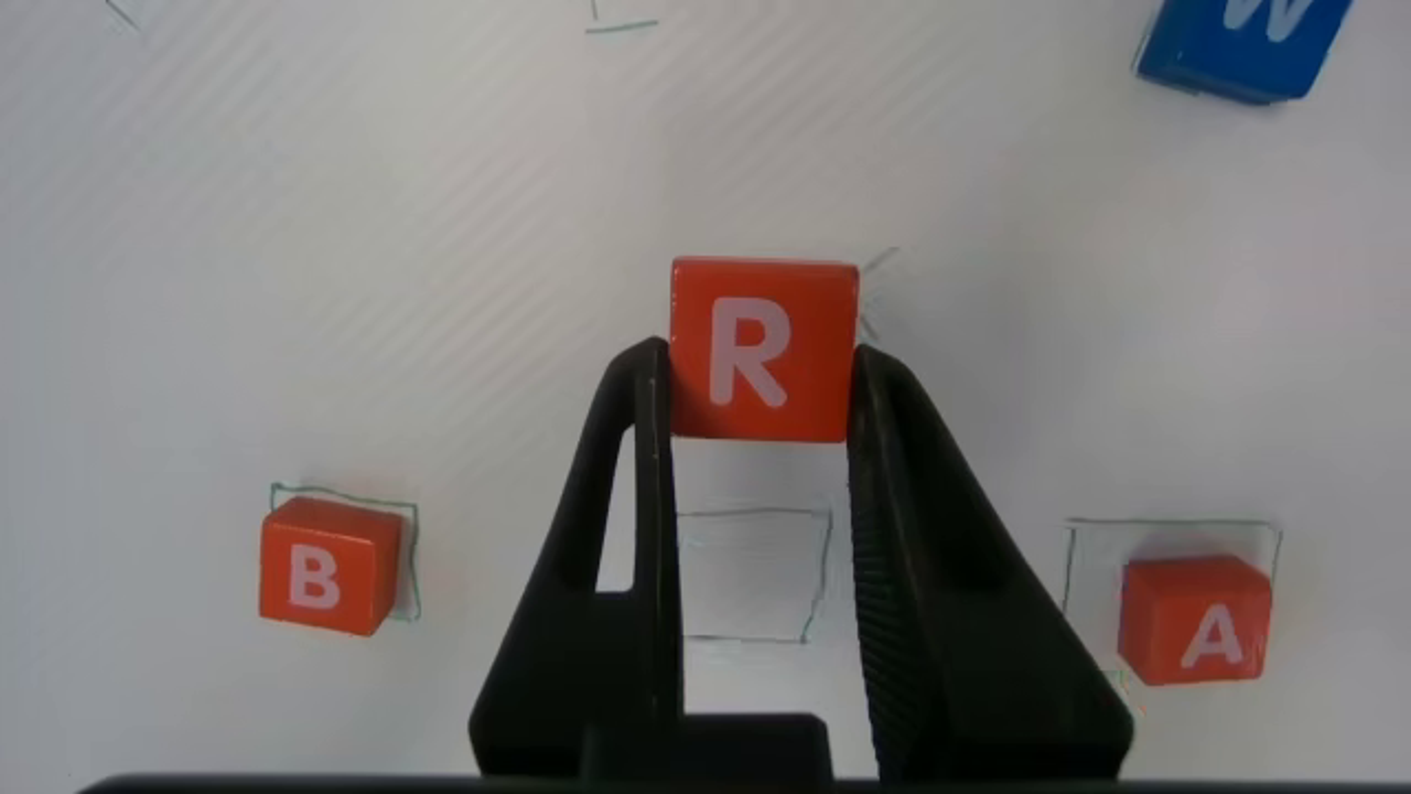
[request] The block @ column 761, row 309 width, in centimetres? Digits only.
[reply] 2.9
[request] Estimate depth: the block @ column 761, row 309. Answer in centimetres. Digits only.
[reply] 11.4
